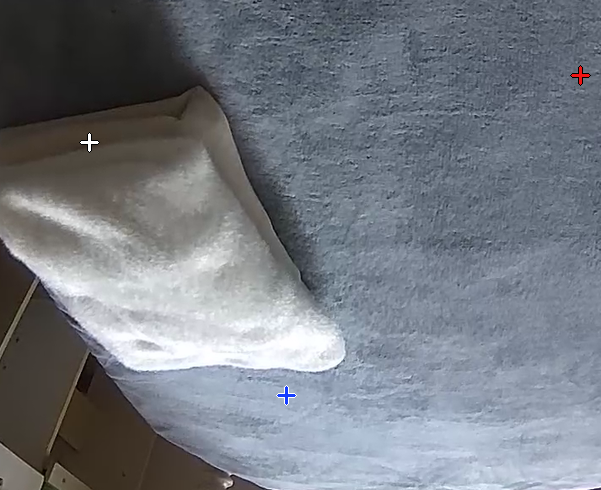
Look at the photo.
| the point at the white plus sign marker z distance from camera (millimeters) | 477 |
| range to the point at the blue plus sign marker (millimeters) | 802 |
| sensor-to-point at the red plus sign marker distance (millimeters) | 397 |
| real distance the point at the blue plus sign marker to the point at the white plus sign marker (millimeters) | 452 |
